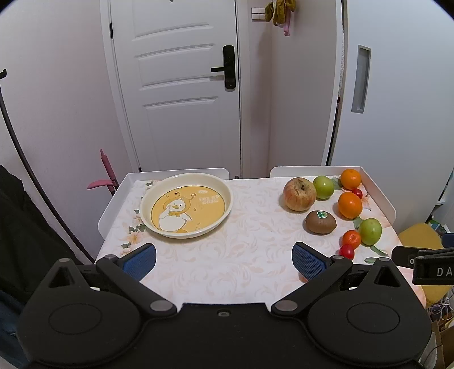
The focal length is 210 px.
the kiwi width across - 45 mm
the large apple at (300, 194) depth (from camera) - 402 mm
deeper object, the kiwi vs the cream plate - The cream plate
